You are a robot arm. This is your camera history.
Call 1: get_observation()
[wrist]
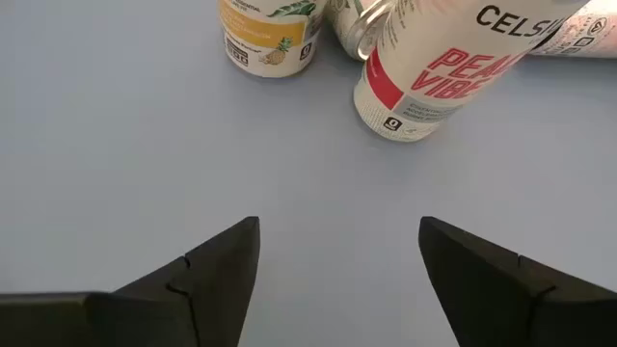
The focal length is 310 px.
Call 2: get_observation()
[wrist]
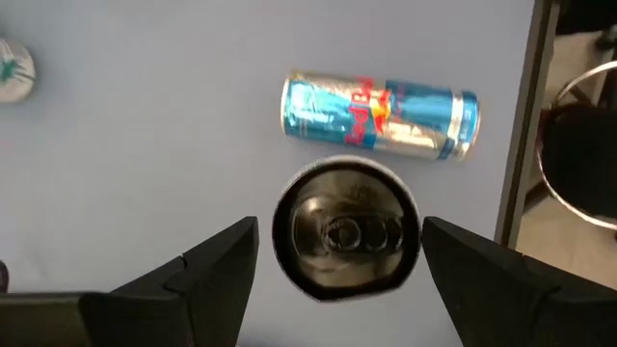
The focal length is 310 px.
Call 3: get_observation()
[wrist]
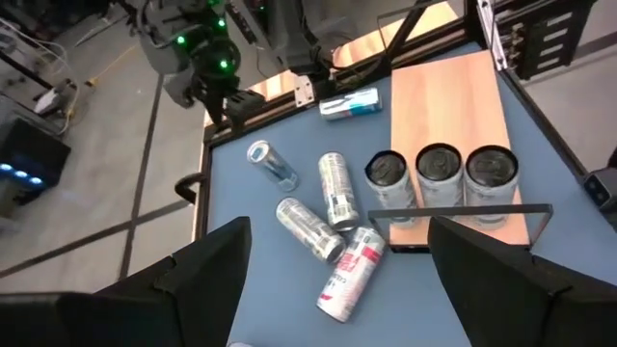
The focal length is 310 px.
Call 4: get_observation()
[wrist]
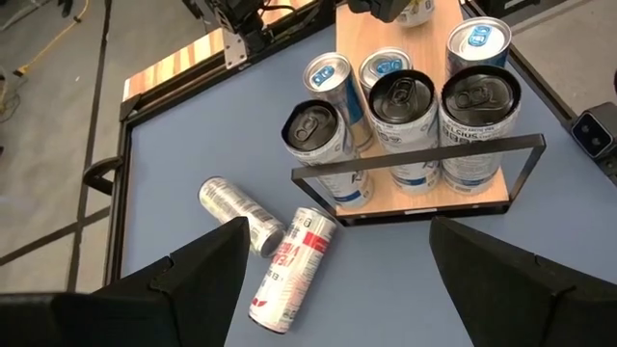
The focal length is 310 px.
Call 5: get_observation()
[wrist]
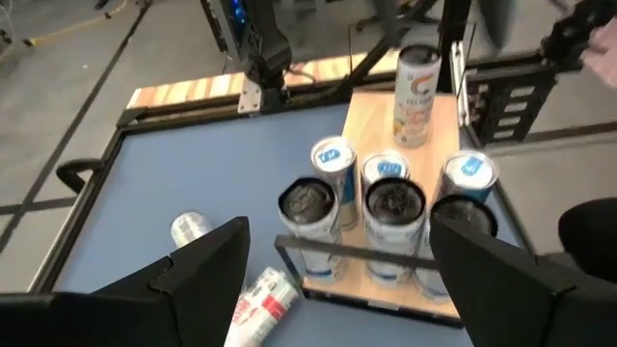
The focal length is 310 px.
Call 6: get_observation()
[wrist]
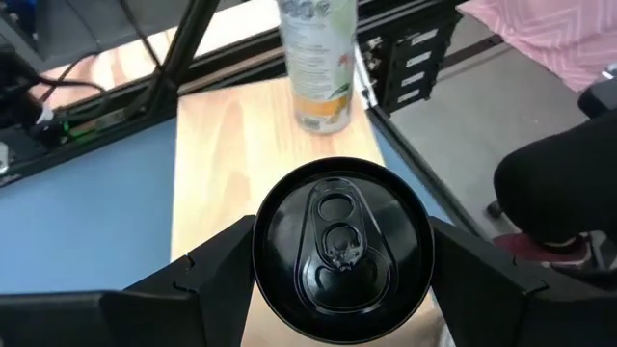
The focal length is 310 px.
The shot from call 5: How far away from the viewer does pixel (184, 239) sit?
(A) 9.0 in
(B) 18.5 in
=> (B)
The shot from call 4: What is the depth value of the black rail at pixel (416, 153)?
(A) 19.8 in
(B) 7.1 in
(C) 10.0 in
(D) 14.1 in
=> (C)
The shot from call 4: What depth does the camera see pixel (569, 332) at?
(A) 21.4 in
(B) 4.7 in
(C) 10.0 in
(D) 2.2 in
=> (D)
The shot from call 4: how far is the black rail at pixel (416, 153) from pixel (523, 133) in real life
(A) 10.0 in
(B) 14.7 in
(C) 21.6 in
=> (A)
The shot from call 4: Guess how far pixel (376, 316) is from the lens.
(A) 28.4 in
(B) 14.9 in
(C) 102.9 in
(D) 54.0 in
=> (B)
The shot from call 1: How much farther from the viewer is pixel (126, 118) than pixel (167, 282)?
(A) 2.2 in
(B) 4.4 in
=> (B)
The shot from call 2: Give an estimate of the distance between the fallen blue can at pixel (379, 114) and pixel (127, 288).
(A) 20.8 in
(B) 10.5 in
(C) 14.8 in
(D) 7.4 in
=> (D)
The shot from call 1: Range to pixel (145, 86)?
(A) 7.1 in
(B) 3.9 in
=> (A)
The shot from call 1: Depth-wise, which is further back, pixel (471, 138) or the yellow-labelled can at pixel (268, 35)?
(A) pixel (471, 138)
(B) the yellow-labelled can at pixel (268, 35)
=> (A)
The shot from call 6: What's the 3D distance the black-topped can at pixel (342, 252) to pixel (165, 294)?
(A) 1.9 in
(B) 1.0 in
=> (A)
